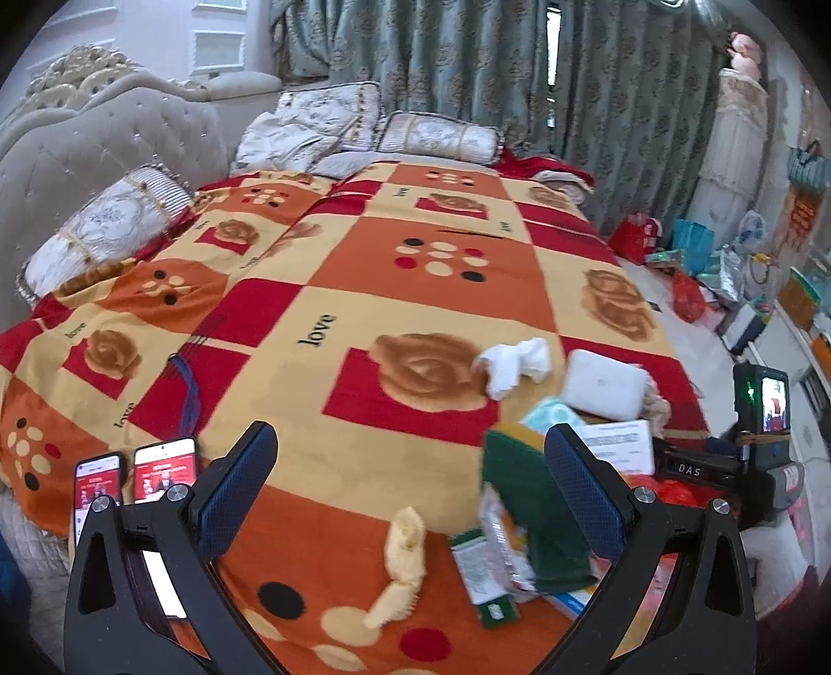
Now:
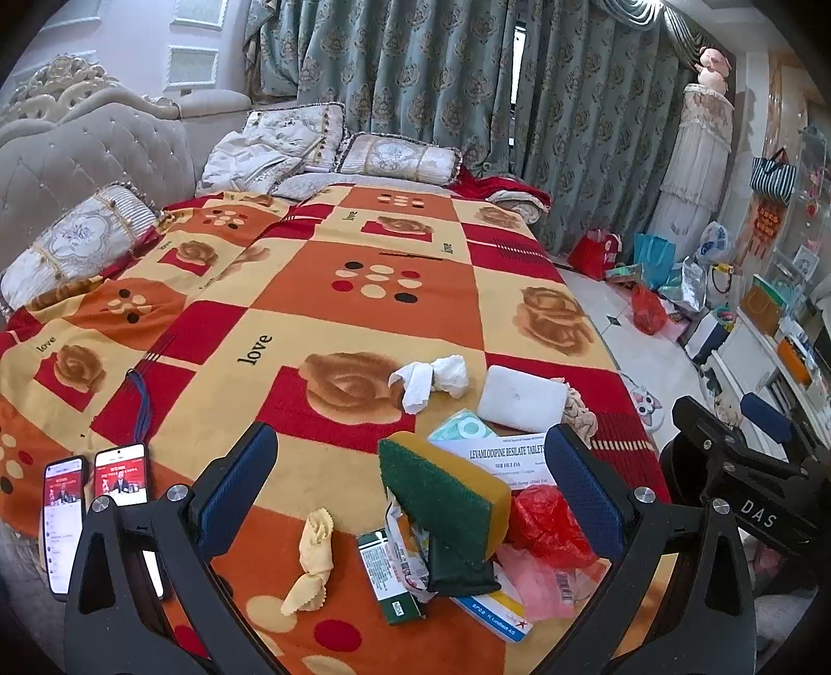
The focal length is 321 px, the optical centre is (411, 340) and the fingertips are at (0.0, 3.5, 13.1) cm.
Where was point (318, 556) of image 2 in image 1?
[409, 561]
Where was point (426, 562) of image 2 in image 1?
[529, 561]
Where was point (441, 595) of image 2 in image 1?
[543, 595]
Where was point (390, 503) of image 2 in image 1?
[492, 500]
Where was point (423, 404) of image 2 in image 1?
[510, 389]
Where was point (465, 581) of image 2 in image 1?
[563, 578]
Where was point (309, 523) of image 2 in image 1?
[395, 524]
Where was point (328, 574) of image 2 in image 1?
[421, 580]
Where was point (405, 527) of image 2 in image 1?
[510, 525]
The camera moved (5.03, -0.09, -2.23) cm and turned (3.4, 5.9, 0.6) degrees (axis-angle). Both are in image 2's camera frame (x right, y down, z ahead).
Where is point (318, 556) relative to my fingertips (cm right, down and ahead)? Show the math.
In image 1: (409, 561)
Lens distortion: too large to triangulate
Depth by eye ≈ 18.3 cm
Right of the camera ≈ -6.7 cm
Down from the camera ≈ 15.4 cm
Offset = (right, down, depth) − fingertips = (-6.7, 15.4, 18.3) − (0.0, 3.5, 13.1) = (-6.7, 11.9, 5.2) cm
Is that point where the fingertips would close? no
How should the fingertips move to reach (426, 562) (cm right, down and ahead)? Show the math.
In image 1: (529, 561)
Lens distortion: too large to triangulate
Depth by eye ≈ 17.9 cm
Right of the camera ≈ 1.0 cm
Down from the camera ≈ 15.1 cm
Offset = (right, down, depth) − fingertips = (1.0, 15.1, 17.9) − (0.0, 3.5, 13.1) = (1.0, 11.6, 4.8) cm
Is that point where the fingertips would close? no
